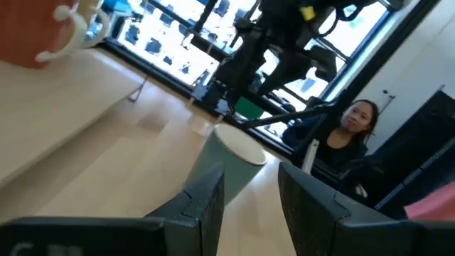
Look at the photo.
[request] Is the red mug located at (38, 22) farther than 59cm from the gripper's fingertips by straight-line distance?
Options: Yes | No
[reply] No
[request] Would the handle located at (64, 13) require a move to the left to line up with the stationary gripper?
Options: Yes | No
[reply] No
